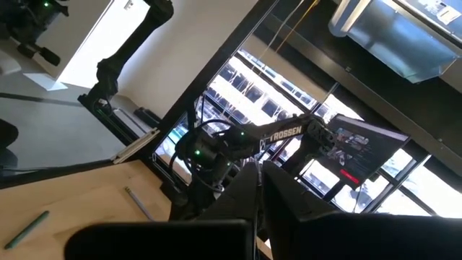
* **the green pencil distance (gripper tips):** 14.6 in
